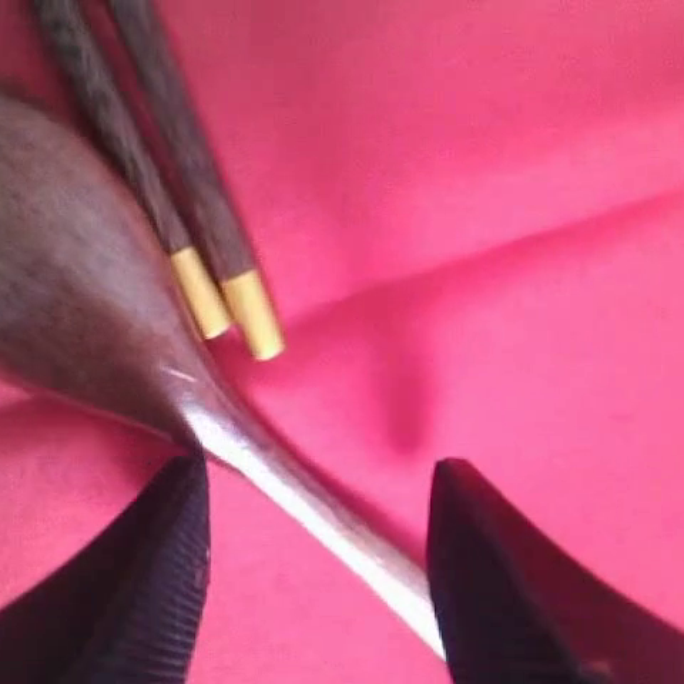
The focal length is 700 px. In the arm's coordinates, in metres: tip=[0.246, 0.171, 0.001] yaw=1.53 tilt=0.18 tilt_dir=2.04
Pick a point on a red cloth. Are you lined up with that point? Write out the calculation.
Red cloth: pixel (508, 203)
Spot straight below the gripper: (315, 484)
Error right in the image ≈ 0.036 m
Error up in the image ≈ 0.051 m
Image right, in the arm's axes = (cos(yaw), sin(yaw)) = (cos(1.53), sin(1.53)) = (0.041, 0.999)
Image up, in the arm's axes = (-sin(yaw), cos(yaw)) = (-0.999, 0.041)
Move = error right × image right + error up × image up = 0.036 × (0.041, 0.999) + 0.051 × (-0.999, 0.041) = (-0.049, 0.038) m
Target = tip + move = (0.246, 0.171) + (-0.049, 0.038) = (0.197, 0.209) m
Length of the move = √((-0.049)² + 0.038²) = 0.062 m
Lined up (within 0.02 m)? 0.062 ≥ 0.02, so no
